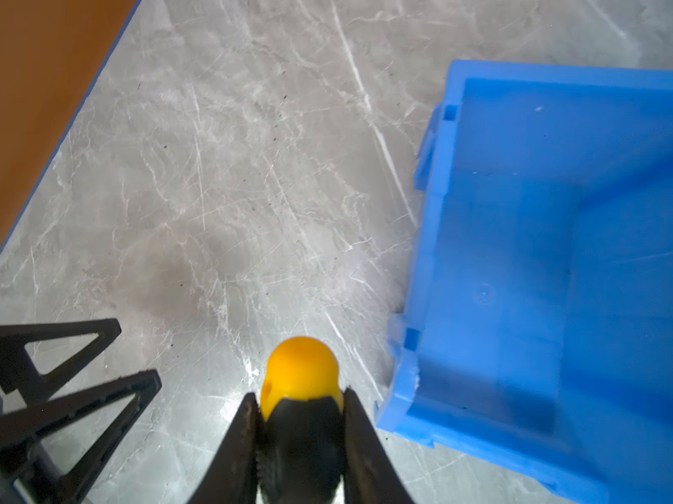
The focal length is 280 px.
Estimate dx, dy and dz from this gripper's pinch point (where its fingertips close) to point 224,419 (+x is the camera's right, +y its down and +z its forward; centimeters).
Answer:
(-10.1, 11.0, 18.3)

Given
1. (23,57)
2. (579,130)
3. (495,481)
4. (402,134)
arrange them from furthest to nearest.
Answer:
1. (23,57)
2. (402,134)
3. (495,481)
4. (579,130)

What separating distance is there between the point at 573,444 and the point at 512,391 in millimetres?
43

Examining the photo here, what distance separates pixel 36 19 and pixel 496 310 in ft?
2.125

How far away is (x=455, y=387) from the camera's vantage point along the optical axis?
264mm

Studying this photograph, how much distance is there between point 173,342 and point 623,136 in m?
0.417

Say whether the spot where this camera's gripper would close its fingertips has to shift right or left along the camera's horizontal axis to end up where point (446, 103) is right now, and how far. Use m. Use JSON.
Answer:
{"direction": "right", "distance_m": 0.083}

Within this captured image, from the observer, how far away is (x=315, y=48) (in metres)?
0.337

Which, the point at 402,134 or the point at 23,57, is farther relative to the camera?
the point at 23,57

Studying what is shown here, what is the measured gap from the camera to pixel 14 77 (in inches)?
12.96

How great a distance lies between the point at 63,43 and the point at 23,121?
12.4 centimetres

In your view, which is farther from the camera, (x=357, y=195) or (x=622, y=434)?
(x=357, y=195)

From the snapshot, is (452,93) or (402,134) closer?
(452,93)

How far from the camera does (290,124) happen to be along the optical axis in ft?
1.062

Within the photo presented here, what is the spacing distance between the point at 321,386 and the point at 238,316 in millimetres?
240

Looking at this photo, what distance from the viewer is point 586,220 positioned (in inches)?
10.44

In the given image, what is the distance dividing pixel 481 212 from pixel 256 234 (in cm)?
22.6

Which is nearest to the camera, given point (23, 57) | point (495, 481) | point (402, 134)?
point (495, 481)

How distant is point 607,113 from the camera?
0.201 meters

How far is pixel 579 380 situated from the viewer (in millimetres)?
241

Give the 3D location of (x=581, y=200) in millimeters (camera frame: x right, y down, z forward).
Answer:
(212, -43, 277)

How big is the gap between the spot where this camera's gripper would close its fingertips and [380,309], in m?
0.195

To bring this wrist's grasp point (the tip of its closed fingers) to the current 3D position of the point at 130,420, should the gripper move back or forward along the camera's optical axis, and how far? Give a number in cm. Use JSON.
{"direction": "forward", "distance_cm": 6.6}

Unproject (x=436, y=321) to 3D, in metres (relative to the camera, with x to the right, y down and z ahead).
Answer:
(0.088, 0.059, 0.274)

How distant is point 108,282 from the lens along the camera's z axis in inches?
12.35

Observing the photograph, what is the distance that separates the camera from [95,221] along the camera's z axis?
32.9 centimetres

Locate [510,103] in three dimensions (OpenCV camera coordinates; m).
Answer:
(0.116, -0.095, 0.206)
